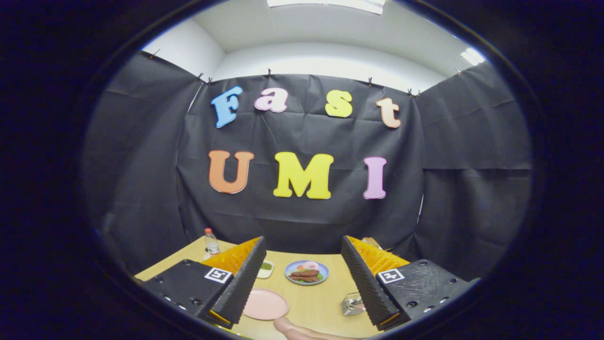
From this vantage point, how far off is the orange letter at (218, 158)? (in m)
Depth: 0.908 metres.
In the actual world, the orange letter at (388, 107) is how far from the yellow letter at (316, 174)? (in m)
roughly 0.815 metres
